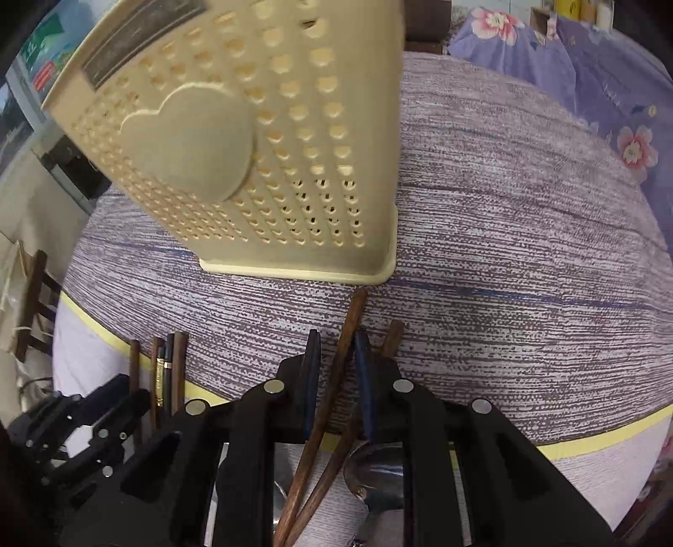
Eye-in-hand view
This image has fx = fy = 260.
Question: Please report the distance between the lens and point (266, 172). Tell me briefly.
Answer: Estimated at 0.078 meters.

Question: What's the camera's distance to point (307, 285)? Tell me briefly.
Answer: Around 0.148 meters.

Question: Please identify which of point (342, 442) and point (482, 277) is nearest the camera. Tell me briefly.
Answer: Point (342, 442), by the look of it.

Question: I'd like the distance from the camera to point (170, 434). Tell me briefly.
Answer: 0.050 meters from the camera.

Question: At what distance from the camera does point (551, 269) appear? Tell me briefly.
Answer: 0.124 meters or so.

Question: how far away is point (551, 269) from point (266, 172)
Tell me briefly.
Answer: Estimated: 0.169 meters.

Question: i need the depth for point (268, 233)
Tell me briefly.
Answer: Somewhere near 0.113 meters.

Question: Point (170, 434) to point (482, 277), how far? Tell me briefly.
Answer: Roughly 0.159 meters in a straight line.

